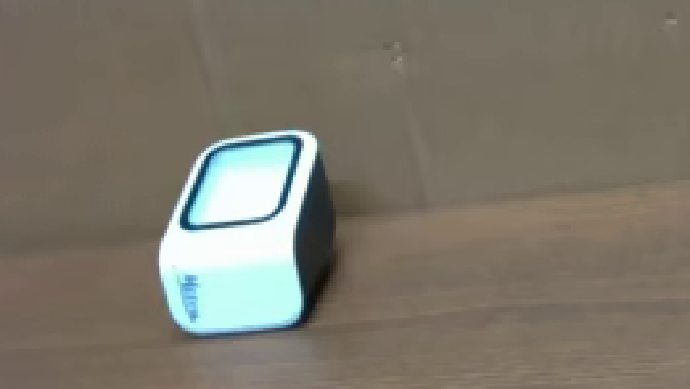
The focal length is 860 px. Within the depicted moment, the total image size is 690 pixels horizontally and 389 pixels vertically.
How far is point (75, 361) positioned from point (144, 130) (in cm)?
21.3

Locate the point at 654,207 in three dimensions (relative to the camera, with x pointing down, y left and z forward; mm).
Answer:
(9, -212, 564)

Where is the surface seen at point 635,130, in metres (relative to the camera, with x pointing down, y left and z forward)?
(-0.046, -0.208, 0.590)

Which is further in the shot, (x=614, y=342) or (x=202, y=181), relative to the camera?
(x=202, y=181)

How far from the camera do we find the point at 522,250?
0.559 meters

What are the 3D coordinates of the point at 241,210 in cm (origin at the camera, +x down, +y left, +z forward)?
(1.0, 6.2, 55.3)

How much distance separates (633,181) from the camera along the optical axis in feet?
1.982

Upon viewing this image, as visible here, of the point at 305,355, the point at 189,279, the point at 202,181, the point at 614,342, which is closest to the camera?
the point at 614,342

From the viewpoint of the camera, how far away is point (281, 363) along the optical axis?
503mm

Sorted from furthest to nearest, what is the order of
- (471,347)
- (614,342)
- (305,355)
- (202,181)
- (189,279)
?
(202,181) > (189,279) > (305,355) > (471,347) > (614,342)

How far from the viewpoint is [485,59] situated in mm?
606

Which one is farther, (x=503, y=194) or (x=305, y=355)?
(x=503, y=194)

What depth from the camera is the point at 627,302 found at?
0.465m

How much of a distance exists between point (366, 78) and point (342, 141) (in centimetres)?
5.5

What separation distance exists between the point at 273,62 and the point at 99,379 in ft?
0.847

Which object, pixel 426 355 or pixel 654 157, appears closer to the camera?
pixel 426 355

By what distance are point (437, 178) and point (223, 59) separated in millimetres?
184

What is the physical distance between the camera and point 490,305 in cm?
50.5

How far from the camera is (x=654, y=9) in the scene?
1.822ft

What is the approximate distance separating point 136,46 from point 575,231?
362 millimetres

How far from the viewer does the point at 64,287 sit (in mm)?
691

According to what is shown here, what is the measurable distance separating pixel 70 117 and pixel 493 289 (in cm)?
39.4

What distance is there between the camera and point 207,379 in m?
0.509
